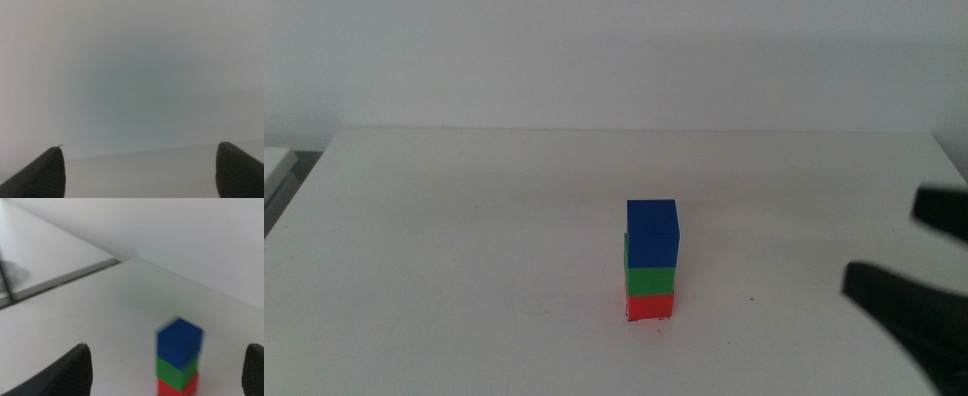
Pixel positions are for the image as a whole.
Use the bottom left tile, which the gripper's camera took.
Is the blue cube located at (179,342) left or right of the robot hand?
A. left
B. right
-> B. right
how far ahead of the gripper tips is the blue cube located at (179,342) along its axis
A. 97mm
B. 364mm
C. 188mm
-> C. 188mm
